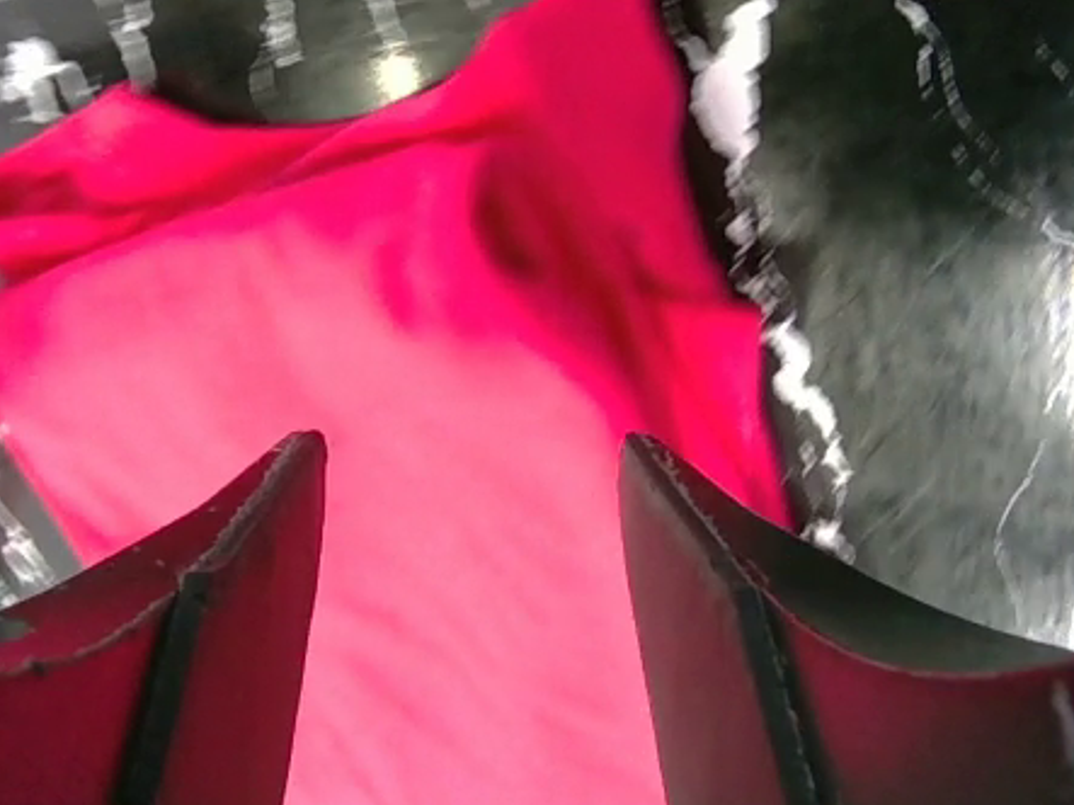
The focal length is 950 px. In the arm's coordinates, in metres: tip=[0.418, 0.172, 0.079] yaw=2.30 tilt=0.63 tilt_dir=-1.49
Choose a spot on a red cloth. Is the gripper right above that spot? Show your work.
Red cloth: pixel (461, 280)
Going straight down, the gripper lands at: (540, 384)
Error right in the image: about -0.014 m
Error up in the image: about 0.019 m
Image right, in the arm's axes = (cos(yaw), sin(yaw)) = (cos(2.30), sin(2.30)) = (-0.666, 0.746)
Image up, in the arm's axes = (-sin(yaw), cos(yaw)) = (-0.746, -0.666)
Move = error right * image right + error up * image up = -0.014 * (-0.666, 0.746) + 0.019 * (-0.746, -0.666) = (-0.005, -0.023) m
Target = tip + move = (0.418, 0.172) + (-0.005, -0.023) = (0.413, 0.149) m
Length of the move = sqrt((-0.005)^2 + (-0.023)^2) = 0.024 m
Lined up (within 0.02 m)? 0.024 >= 0.02, so no
